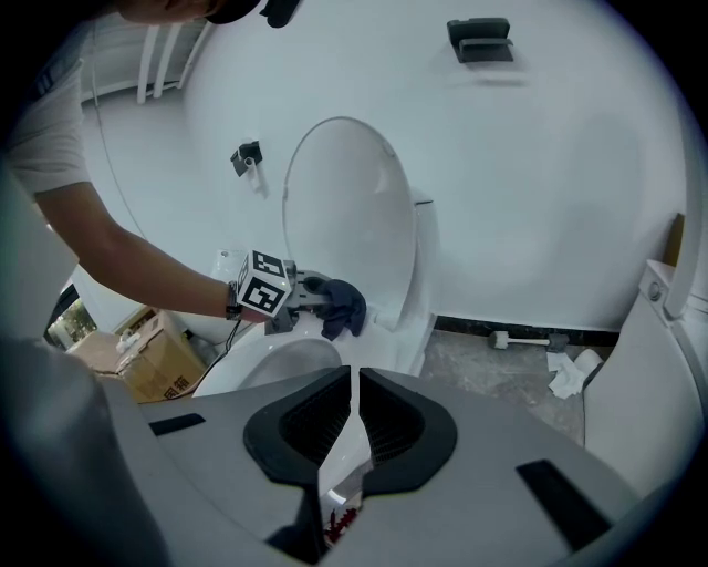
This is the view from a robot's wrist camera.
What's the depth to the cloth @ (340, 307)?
About 29.9 cm.

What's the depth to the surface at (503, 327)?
About 56.0 cm.

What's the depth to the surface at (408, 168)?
About 46.1 cm.

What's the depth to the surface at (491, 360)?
About 53.3 cm.

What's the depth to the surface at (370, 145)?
About 24.7 cm.

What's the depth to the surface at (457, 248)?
About 52.4 cm.

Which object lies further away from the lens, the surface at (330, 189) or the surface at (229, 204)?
The surface at (229, 204).

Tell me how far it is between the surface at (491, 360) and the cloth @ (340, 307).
About 67.0 cm.

